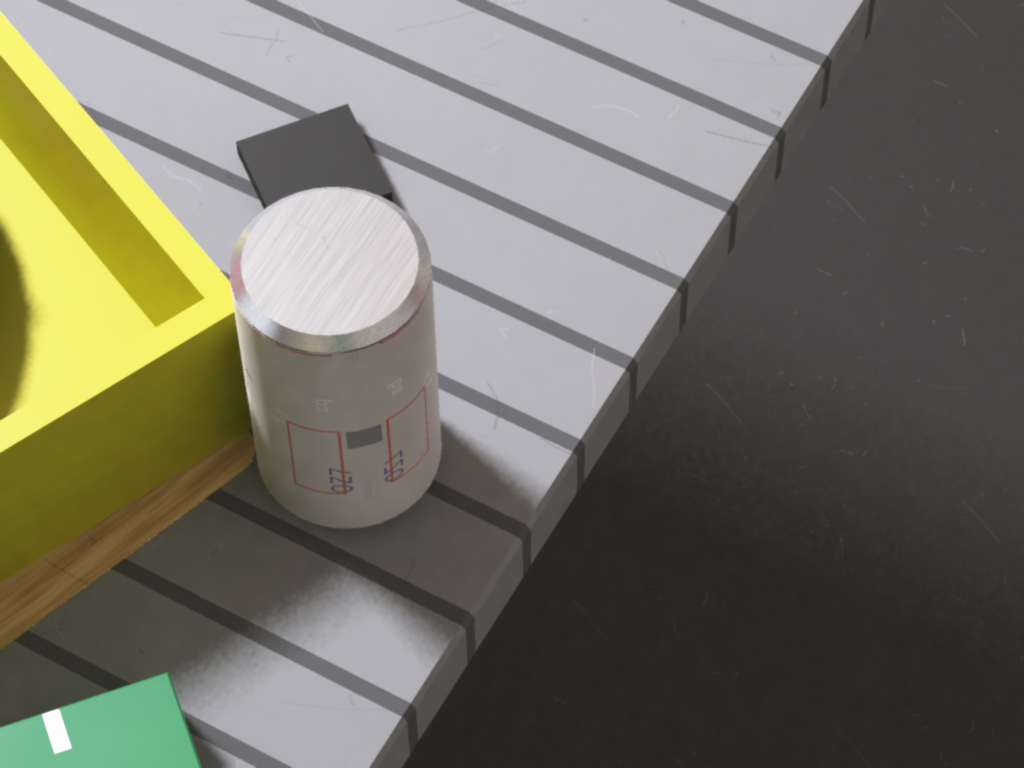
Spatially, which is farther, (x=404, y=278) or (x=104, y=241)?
(x=104, y=241)

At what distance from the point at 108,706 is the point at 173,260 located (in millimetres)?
156

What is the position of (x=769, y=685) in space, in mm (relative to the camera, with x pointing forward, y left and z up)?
(2023, -171, -200)

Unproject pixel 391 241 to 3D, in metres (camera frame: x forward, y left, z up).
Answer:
(0.997, 0.039, 0.047)

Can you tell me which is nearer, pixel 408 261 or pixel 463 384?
pixel 408 261

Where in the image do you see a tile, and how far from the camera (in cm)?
[312, 157], 115.8 cm

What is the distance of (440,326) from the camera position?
1125 millimetres

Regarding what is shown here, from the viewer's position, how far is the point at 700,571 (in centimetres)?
207.0

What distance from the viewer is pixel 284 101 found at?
1.18 m

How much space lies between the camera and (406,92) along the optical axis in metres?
1.18

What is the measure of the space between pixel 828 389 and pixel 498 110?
100.1 centimetres

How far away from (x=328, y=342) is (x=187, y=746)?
0.14 m

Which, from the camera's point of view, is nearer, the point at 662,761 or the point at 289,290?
the point at 289,290

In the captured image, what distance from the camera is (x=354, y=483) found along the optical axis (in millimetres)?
1048

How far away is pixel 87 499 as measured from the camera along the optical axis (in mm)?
1065

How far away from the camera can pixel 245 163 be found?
45.61 inches

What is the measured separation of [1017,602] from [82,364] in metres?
1.08

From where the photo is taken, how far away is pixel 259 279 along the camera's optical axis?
989 mm
